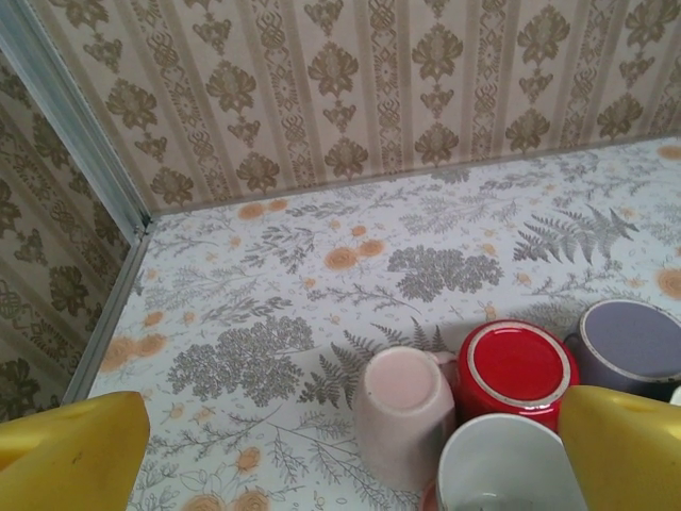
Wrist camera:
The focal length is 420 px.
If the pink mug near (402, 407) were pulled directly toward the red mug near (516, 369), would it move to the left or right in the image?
right
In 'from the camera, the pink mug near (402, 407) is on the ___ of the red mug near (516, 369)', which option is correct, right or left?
left
